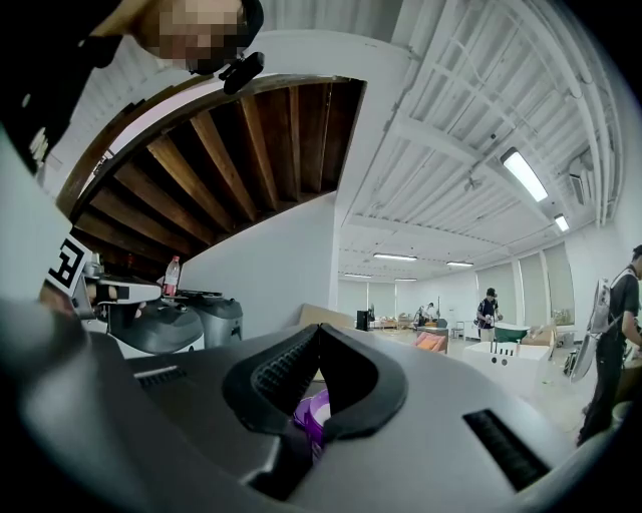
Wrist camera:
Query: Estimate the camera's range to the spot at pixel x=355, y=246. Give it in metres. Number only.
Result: 3.96
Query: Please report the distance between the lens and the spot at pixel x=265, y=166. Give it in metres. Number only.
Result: 1.08
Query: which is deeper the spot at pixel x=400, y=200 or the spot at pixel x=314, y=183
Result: spot at pixel x=400, y=200
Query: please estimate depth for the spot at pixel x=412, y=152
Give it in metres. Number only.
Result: 1.26
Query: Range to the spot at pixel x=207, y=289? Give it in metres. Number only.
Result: 1.38
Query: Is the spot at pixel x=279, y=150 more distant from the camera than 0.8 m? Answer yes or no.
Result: Yes.
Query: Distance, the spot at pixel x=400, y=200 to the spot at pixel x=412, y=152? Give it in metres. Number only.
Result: 0.86
